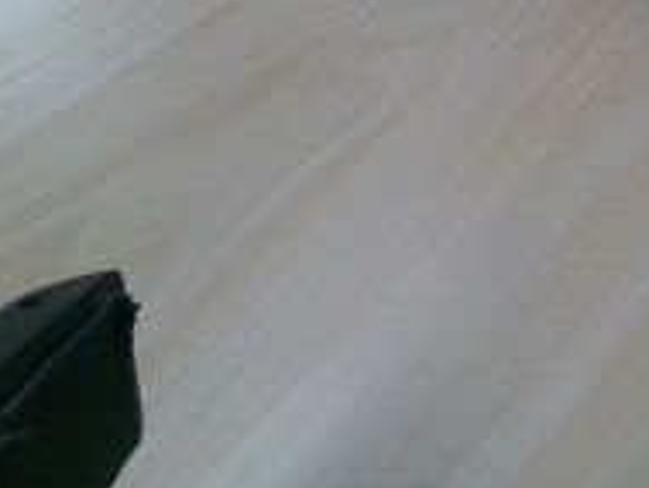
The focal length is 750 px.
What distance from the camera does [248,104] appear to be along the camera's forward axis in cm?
21.3

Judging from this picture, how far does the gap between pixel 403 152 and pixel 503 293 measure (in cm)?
4.9

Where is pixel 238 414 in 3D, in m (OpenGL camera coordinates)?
(-0.019, -0.038, -0.171)

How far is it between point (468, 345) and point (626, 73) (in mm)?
103

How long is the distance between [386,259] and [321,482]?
0.06m

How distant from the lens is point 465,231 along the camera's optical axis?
0.19 metres

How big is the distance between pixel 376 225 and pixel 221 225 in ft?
0.13

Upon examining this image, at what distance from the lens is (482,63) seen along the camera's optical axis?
21.9 cm

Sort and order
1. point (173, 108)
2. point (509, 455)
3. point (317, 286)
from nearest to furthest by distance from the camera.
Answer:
point (509, 455) < point (317, 286) < point (173, 108)

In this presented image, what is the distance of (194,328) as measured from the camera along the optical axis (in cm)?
18.1

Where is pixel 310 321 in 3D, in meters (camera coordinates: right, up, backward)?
(-0.003, -0.019, -0.181)

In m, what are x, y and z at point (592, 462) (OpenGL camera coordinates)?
(0.060, -0.049, -0.161)

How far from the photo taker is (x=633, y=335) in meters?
0.17

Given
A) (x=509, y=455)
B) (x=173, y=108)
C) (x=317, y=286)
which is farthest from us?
(x=173, y=108)

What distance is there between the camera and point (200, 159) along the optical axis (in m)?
0.20

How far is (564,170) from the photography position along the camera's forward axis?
0.20m

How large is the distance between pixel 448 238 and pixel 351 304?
0.03 metres

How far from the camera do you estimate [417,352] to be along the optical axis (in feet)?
0.58

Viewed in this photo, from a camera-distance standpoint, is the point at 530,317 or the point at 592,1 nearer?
the point at 530,317

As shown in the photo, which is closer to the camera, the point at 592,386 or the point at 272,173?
the point at 592,386

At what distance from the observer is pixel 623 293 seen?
181mm

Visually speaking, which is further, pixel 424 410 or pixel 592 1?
pixel 592 1
